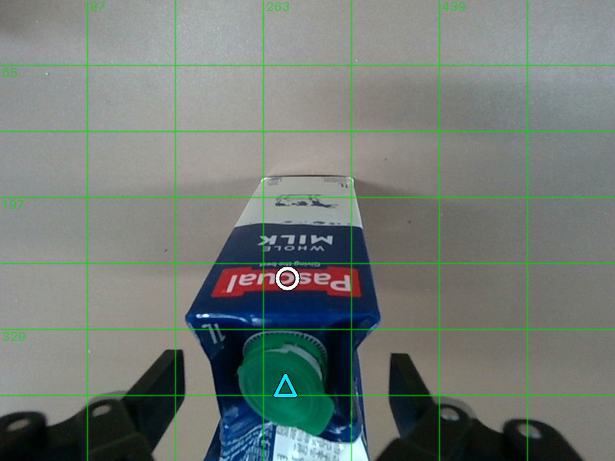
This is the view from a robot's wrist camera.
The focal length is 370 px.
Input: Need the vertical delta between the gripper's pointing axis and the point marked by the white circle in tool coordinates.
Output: 4.6 centimeters up
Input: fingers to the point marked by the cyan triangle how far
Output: around 4.4 centimeters
